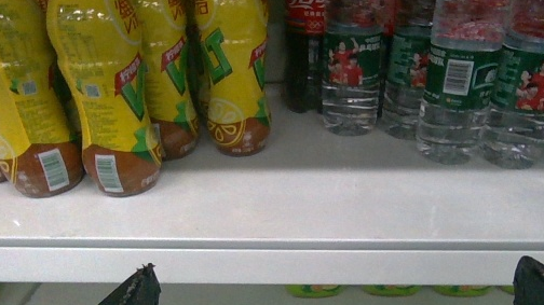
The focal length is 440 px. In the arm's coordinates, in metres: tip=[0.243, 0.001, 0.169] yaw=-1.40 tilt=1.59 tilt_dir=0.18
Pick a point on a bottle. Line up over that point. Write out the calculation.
Bottle: pixel (94, 27)
Going straight down, the gripper lands: below the image
Gap right in the image: about -0.148 m
Gap up in the image: about 0.248 m
Image right, in the arm's axes = (cos(yaw), sin(yaw)) = (cos(-1.40), sin(-1.40)) = (0.170, -0.985)
Image up, in the arm's axes = (-sin(yaw), cos(yaw)) = (0.985, 0.170)
Move = gap right * image right + gap up * image up = -0.148 * (0.170, -0.985) + 0.248 * (0.985, 0.170) = (0.219, 0.188) m
Target = tip + move = (0.243, 0.001) + (0.219, 0.188) = (0.462, 0.189) m
Distance to move = sqrt(0.219^2 + 0.188^2) = 0.289 m
Lined up before the move (within 0.02 m)? 0.289 >= 0.02, so no
